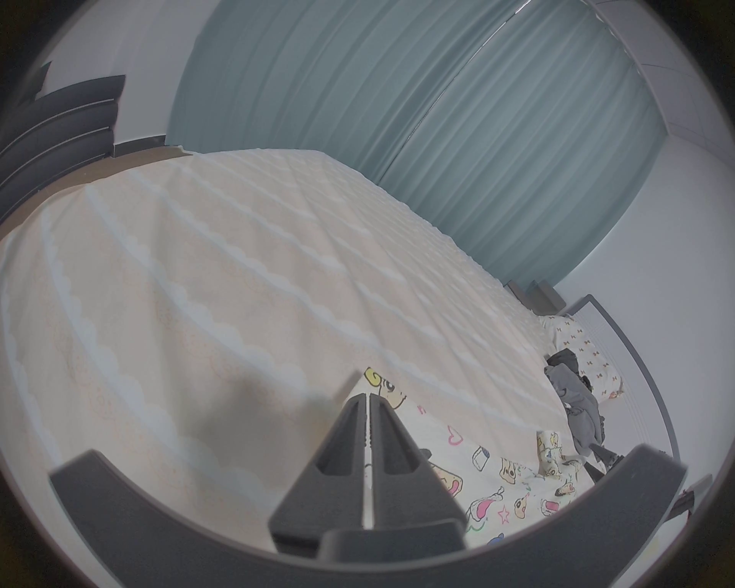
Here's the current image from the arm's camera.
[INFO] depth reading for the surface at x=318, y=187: 0.43 m
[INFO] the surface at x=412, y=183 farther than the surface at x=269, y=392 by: 0.93 m
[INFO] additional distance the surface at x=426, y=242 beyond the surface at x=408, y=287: 0.29 m
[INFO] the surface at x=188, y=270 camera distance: 0.14 m
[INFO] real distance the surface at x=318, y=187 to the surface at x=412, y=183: 0.82 m
